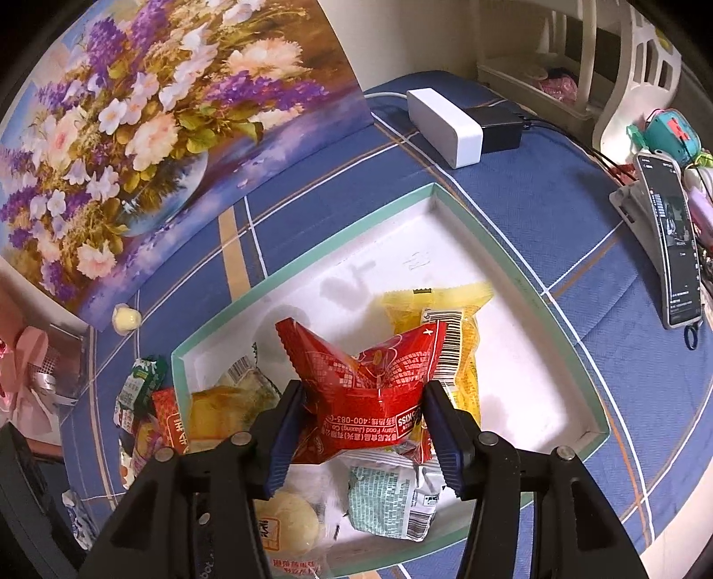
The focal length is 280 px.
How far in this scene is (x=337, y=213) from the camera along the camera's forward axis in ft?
0.83

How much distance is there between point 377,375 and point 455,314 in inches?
2.32

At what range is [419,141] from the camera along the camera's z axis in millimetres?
260

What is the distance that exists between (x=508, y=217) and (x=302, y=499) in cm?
28.1

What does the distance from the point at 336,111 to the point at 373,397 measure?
1.060 ft

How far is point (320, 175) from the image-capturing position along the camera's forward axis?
0.28 metres

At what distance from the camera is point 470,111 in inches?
8.21

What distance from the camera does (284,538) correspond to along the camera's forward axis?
0.13 metres

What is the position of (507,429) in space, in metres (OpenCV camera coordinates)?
(0.100, 0.079, 0.155)

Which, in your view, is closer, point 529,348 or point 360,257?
point 529,348

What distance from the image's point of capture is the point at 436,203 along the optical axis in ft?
0.71

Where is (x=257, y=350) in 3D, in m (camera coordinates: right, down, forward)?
(-0.089, 0.033, 0.224)

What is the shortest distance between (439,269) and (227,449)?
18.6 centimetres

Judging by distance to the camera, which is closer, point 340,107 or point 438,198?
point 438,198

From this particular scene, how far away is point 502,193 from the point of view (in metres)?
0.21

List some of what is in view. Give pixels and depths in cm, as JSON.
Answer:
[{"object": "red packet", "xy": [369, 387], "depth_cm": 10.0}]

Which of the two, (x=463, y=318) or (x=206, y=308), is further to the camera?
(x=206, y=308)

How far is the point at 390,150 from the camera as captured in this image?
26.6 cm
